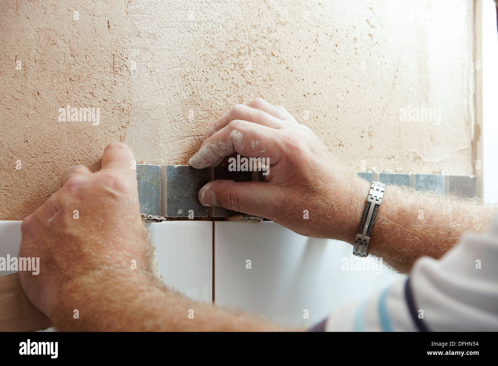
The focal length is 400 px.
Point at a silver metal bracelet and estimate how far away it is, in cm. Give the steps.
Pixel: (368, 218)
Opposite edges: (358, 254), (379, 182)
Apparent size = √((379 − 358)² + (254 − 182)²) = 75 px
Physical size ≈ 6.3 cm
Distance = focal length × physical size / apparent size = 400 × 6.3 / 75 = 33.6 cm
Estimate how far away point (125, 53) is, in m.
0.319
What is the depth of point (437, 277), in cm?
16.4
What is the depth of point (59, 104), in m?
0.302
